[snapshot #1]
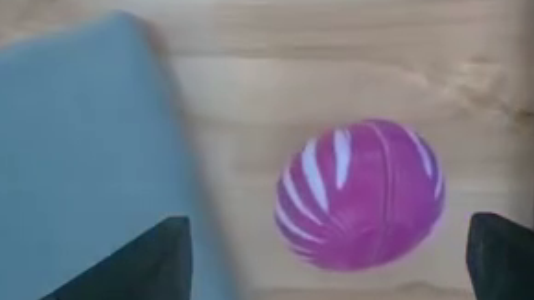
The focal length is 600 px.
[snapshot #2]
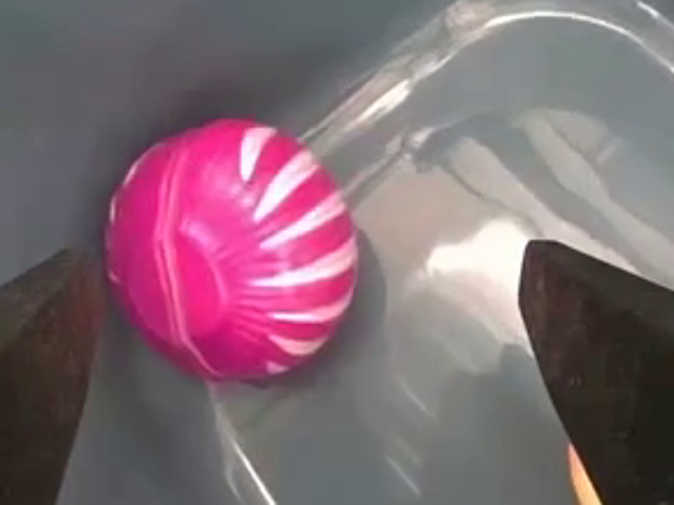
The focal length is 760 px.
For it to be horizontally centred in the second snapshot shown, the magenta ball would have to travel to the right.
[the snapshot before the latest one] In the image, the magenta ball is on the right.
